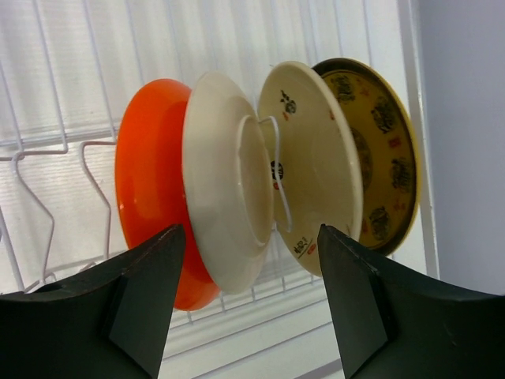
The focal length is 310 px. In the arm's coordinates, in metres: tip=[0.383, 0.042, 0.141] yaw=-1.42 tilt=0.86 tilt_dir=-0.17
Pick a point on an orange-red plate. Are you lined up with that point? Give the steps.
Orange-red plate: at (145, 198)
Going straight down, the gripper lands at: (238, 225)
Gap right in the image: about -0.047 m
Gap up in the image: about 0.016 m
Image right, in the arm's axes = (cos(yaw), sin(yaw)) = (cos(-1.42), sin(-1.42)) = (0.150, -0.989)
Image up, in the arm's axes = (-sin(yaw), cos(yaw)) = (0.989, 0.150)
Move = gap right * image right + gap up * image up = -0.047 * (0.150, -0.989) + 0.016 * (0.989, 0.150) = (0.009, 0.049) m
Goal = tip + move = (0.383, 0.042) + (0.009, 0.049) = (0.392, 0.091) m
Length of the move = sqrt(0.009^2 + 0.049^2) = 0.050 m
Lined up (within 0.02 m)? 0.050 >= 0.02, so no
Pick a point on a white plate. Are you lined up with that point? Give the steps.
White plate: at (225, 198)
Going straight down, the gripper lands at: (238, 225)
Gap right in the image: about -0.008 m
Gap up in the image: about 0.015 m
Image right, in the arm's axes = (cos(yaw), sin(yaw)) = (cos(-1.42), sin(-1.42)) = (0.150, -0.989)
Image up, in the arm's axes = (-sin(yaw), cos(yaw)) = (0.989, 0.150)
Move = gap right * image right + gap up * image up = -0.008 * (0.150, -0.989) + 0.015 * (0.989, 0.150) = (0.014, 0.010) m
Goal = tip + move = (0.383, 0.042) + (0.014, 0.010) = (0.397, 0.052) m
Length of the move = sqrt(0.014^2 + 0.010^2) = 0.017 m
Lined up (within 0.02 m)? 0.017 < 0.02, so yes
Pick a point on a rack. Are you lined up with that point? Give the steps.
Rack: at (46, 150)
Going straight down, the gripper lands at: (238, 225)
Gap right in the image: about -0.116 m
Gap up in the image: about 0.046 m
Image right, in the arm's axes = (cos(yaw), sin(yaw)) = (cos(-1.42), sin(-1.42)) = (0.150, -0.989)
Image up, in the arm's axes = (-sin(yaw), cos(yaw)) = (0.989, 0.150)
Move = gap right * image right + gap up * image up = -0.116 * (0.150, -0.989) + 0.046 * (0.989, 0.150) = (0.028, 0.122) m
Goal = tip + move = (0.383, 0.042) + (0.028, 0.122) = (0.411, 0.164) m
Length of the move = sqrt(0.028^2 + 0.122^2) = 0.125 m
Lined up (within 0.02 m)? 0.125 >= 0.02, so no
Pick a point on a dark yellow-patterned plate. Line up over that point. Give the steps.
Dark yellow-patterned plate: at (383, 134)
Going straight down, the gripper lands at: (238, 225)
Gap right in the image: about 0.099 m
Gap up in the image: about 0.053 m
Image right, in the arm's axes = (cos(yaw), sin(yaw)) = (cos(-1.42), sin(-1.42)) = (0.150, -0.989)
Image up, in the arm's axes = (-sin(yaw), cos(yaw)) = (0.989, 0.150)
Move = gap right * image right + gap up * image up = 0.099 * (0.150, -0.989) + 0.053 * (0.989, 0.150) = (0.067, -0.090) m
Goal = tip + move = (0.383, 0.042) + (0.067, -0.090) = (0.450, -0.048) m
Length of the move = sqrt(0.067^2 + (-0.090)^2) = 0.112 m
Lined up already (within 0.02 m)? 0.112 >= 0.02, so no
